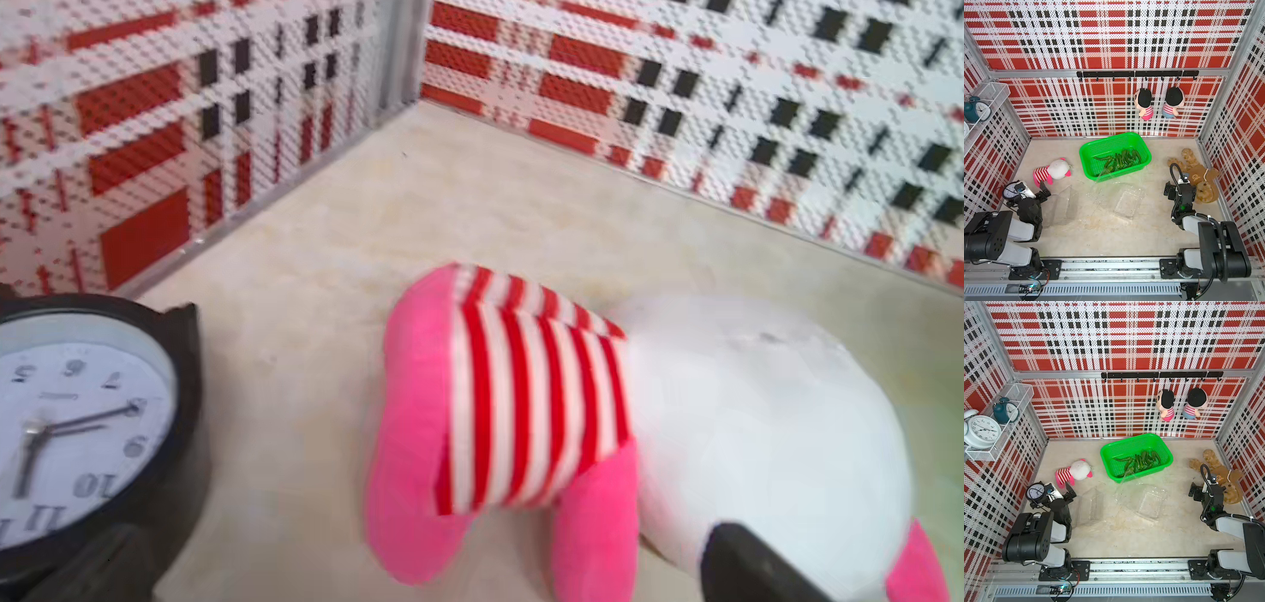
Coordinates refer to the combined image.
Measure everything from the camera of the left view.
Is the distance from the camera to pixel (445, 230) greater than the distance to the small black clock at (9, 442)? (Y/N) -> Y.
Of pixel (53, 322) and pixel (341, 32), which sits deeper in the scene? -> pixel (341, 32)
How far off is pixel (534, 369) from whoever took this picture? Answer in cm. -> 19.1
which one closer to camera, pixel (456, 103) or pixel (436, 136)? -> pixel (436, 136)
